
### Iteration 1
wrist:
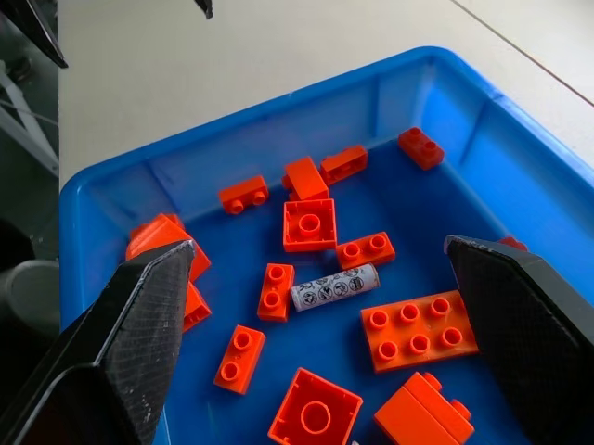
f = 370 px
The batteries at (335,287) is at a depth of 19.0 cm.
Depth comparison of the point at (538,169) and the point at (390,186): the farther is the point at (390,186).
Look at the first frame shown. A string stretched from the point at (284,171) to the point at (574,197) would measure 15.7 cm.
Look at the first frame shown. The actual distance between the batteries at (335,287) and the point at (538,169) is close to 11.1 cm.

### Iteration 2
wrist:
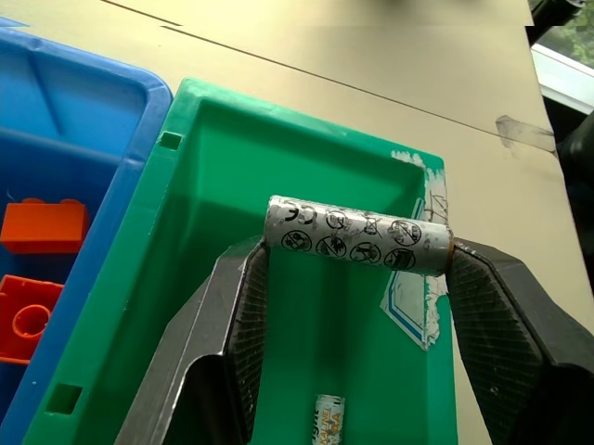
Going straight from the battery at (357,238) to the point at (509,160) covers 29.8 cm.

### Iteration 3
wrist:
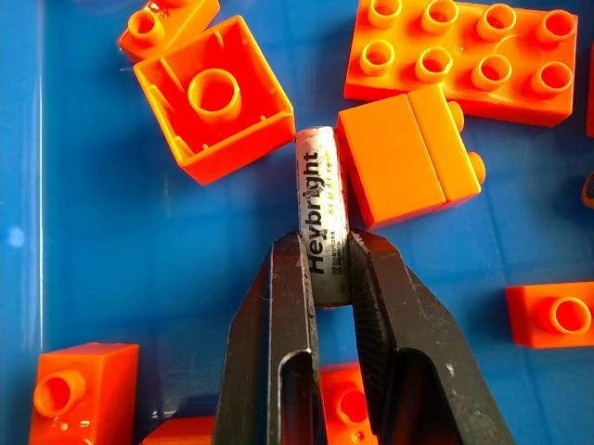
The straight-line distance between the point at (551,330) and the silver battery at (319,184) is 7.0 cm.

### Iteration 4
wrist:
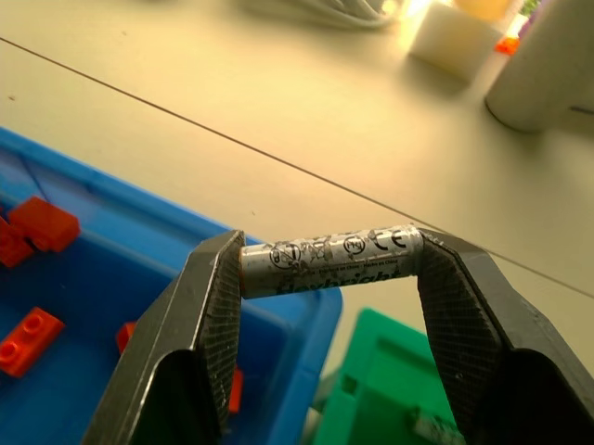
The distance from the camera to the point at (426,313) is 8.9 cm.
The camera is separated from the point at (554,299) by 25.7 cm.
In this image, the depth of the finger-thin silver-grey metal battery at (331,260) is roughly 9.2 cm.
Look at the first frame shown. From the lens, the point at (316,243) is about 20.6 cm away.
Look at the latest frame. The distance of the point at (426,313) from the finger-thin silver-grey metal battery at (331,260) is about 2.6 cm.
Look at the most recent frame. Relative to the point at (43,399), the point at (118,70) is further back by 13.8 cm.
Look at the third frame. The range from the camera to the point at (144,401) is 10.4 cm.
